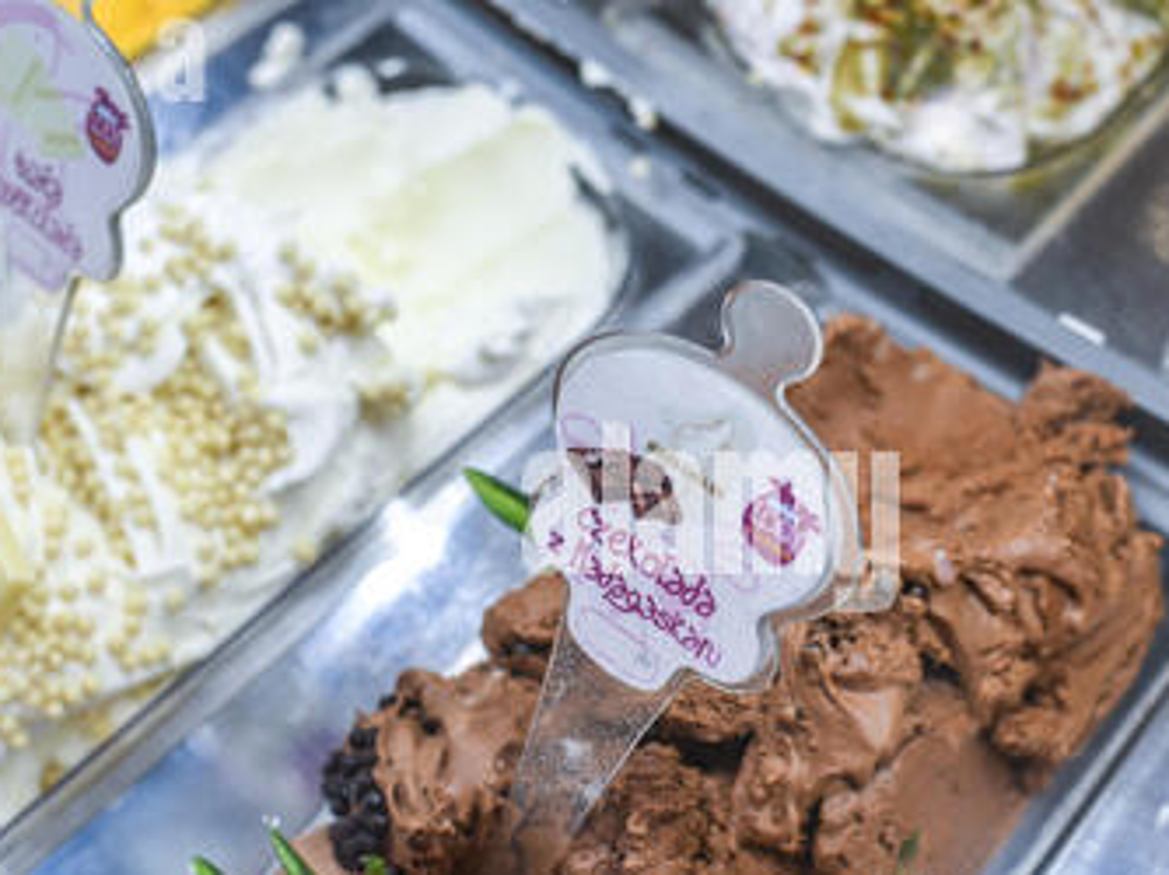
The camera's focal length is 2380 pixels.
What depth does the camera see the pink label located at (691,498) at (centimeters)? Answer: 51.5 cm
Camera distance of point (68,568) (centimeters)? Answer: 70.3 cm
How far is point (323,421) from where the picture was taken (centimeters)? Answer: 73.7 cm
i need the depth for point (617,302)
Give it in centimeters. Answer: 79.0 cm
